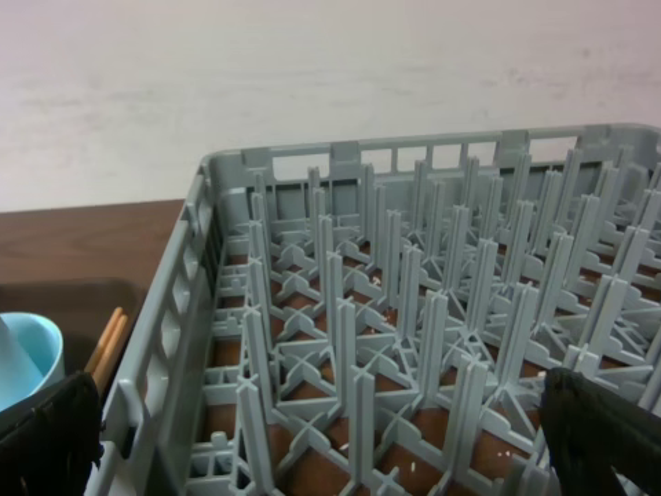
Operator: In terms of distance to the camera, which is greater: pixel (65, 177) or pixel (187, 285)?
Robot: pixel (65, 177)
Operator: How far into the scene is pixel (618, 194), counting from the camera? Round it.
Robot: about 20 inches
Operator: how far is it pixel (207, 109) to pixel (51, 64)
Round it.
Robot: about 7 inches
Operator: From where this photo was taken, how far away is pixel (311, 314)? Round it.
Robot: about 14 inches
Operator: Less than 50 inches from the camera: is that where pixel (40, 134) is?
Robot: yep
